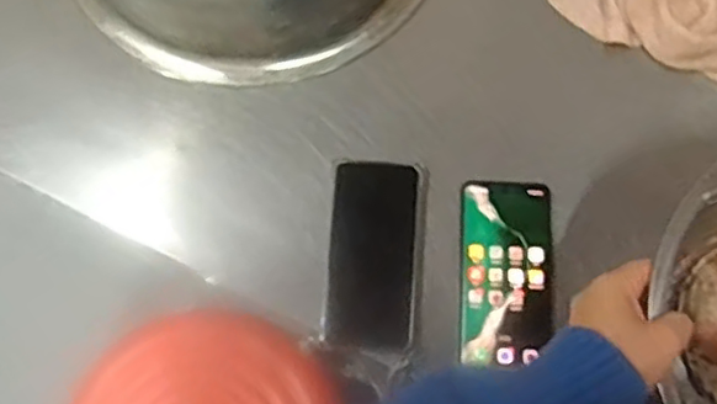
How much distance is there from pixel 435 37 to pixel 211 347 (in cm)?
41.1

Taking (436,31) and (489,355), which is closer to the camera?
(489,355)

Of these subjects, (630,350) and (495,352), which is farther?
(495,352)

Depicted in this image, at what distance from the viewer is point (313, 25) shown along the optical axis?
2.182ft

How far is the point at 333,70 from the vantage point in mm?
671

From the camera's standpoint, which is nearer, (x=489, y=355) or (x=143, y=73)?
(x=489, y=355)

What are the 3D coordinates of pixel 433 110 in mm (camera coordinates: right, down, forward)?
(66, -81, 663)

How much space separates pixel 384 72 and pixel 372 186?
0.106m

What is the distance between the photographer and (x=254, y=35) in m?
0.656

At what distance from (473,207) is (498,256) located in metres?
0.046

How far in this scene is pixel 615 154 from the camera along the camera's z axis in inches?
26.00

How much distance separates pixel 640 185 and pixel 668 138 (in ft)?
0.167

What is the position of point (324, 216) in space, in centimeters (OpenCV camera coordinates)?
(-2.9, 1.2, 64.6)

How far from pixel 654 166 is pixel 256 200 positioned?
13.69 inches

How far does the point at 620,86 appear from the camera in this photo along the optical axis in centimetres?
66.7

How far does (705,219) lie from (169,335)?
0.549 meters

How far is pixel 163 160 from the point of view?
664 mm

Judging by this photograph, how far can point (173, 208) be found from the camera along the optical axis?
2.161 feet

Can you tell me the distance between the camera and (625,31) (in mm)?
668

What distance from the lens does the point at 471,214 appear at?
0.634m

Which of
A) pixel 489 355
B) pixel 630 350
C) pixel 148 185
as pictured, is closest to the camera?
pixel 630 350

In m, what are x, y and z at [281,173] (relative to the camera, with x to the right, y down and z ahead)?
(-0.067, -0.025, 0.654)

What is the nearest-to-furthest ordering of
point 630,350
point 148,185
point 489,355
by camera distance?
1. point 630,350
2. point 489,355
3. point 148,185
